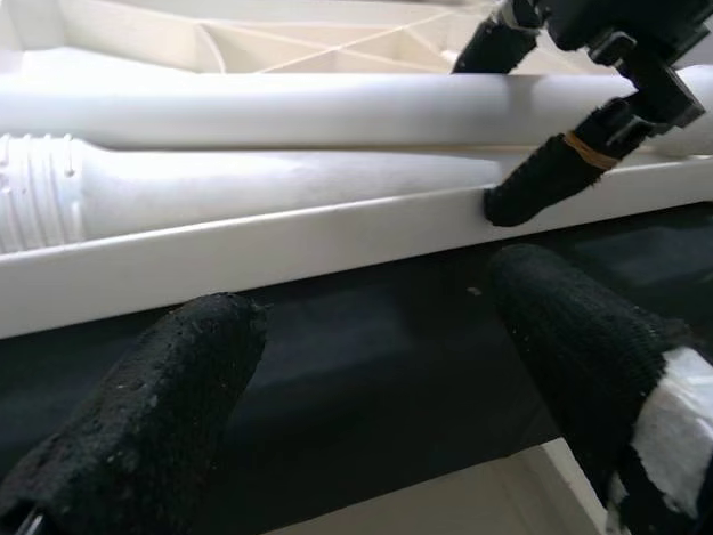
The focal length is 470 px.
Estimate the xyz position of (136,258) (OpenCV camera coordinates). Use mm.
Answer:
(-70, -3, 149)

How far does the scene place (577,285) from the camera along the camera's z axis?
0.076 meters

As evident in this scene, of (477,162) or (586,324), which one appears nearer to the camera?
(586,324)

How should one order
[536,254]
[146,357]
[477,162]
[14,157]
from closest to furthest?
1. [146,357]
2. [536,254]
3. [14,157]
4. [477,162]

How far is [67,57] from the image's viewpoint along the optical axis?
0.976 ft

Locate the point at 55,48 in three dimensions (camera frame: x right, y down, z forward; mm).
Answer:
(-197, -144, 307)

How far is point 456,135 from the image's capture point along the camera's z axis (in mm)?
202

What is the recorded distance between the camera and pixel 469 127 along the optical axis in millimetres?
201

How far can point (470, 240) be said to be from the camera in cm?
21.0

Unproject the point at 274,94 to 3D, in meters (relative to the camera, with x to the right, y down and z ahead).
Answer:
(-0.030, -0.064, 0.171)

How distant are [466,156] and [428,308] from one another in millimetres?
71

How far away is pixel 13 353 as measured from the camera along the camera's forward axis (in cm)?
14.2

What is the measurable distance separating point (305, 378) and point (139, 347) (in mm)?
90

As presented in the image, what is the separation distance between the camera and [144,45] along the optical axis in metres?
0.313

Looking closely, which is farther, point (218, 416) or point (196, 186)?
point (196, 186)

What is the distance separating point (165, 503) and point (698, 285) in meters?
0.254

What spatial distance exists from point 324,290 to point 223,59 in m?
0.207

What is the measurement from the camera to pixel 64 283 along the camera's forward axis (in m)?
0.143

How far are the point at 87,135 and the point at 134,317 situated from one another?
0.204ft

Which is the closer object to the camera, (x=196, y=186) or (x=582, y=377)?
(x=582, y=377)

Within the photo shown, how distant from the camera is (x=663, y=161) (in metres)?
0.242

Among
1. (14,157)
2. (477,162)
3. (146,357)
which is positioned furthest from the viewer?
(477,162)

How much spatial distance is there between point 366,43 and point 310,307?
0.250m
